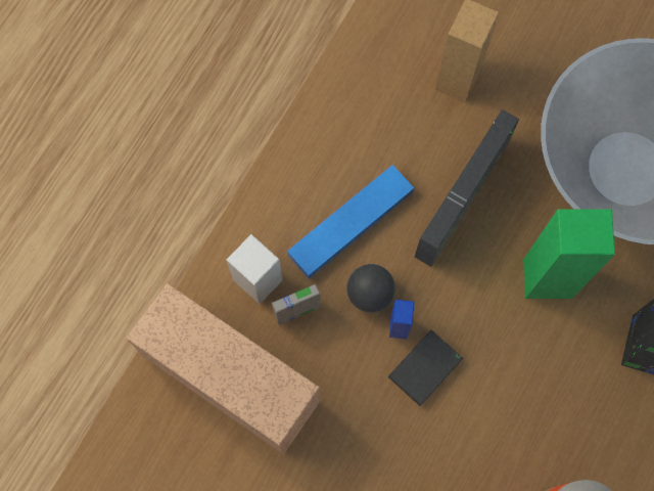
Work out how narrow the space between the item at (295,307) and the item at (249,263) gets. 16mm
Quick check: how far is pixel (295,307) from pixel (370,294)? 61mm
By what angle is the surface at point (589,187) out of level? 52 degrees
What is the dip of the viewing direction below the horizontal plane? 74 degrees
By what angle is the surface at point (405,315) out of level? 0 degrees
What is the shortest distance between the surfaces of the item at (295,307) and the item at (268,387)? 32mm
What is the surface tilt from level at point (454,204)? 0 degrees
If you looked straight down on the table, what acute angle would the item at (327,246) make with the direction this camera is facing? 49 degrees
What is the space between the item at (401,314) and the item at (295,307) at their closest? 59mm
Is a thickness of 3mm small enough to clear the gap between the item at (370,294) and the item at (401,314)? yes
